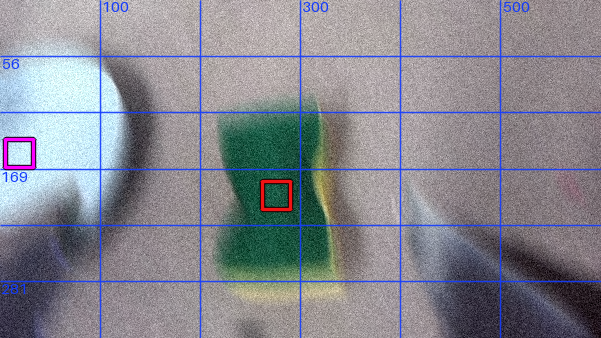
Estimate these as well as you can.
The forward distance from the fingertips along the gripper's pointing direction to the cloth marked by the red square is 138 mm.
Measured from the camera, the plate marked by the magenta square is 427 mm away.
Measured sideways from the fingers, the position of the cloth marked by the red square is 18 mm to the right.
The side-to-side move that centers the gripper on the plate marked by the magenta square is 185 mm to the left.
